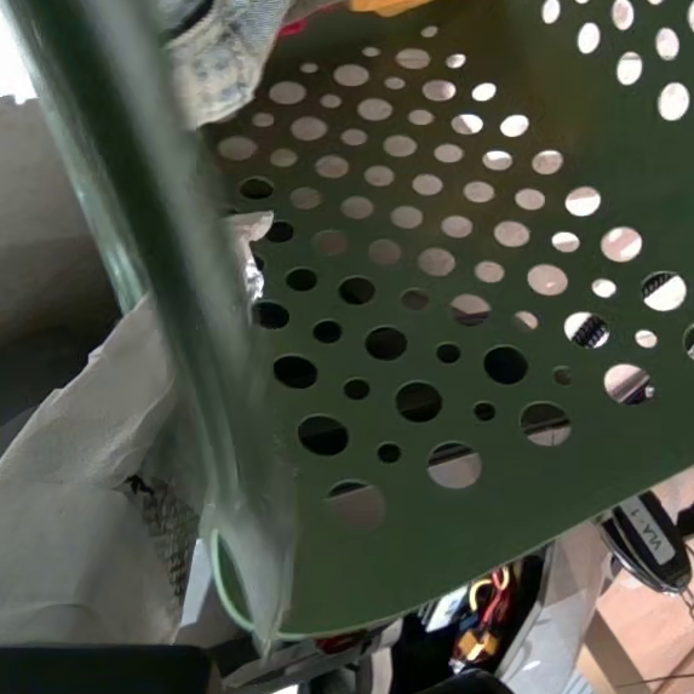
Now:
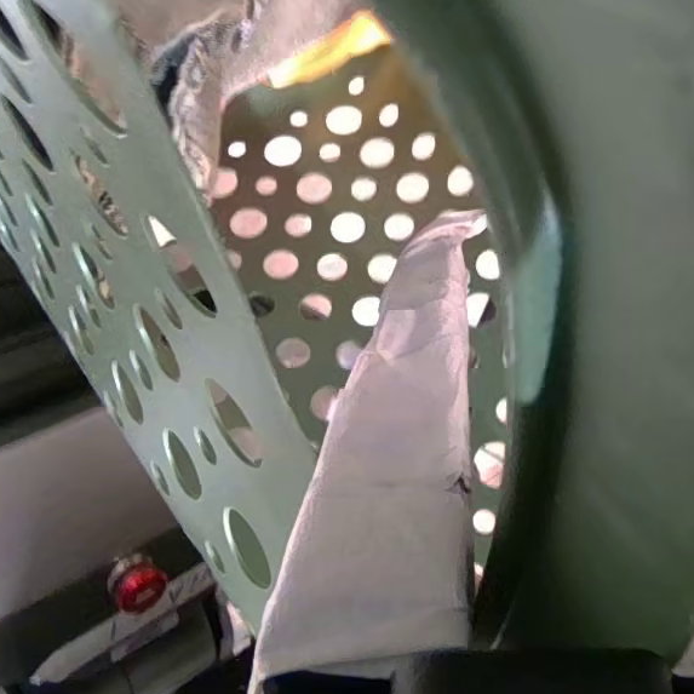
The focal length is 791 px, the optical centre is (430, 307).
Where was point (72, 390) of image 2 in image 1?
hidden
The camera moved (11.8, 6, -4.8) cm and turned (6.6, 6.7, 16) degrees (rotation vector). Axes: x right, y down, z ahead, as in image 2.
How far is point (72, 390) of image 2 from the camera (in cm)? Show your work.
In image 1: hidden, so can't triangulate
Depth by eye ≈ 35.2 cm
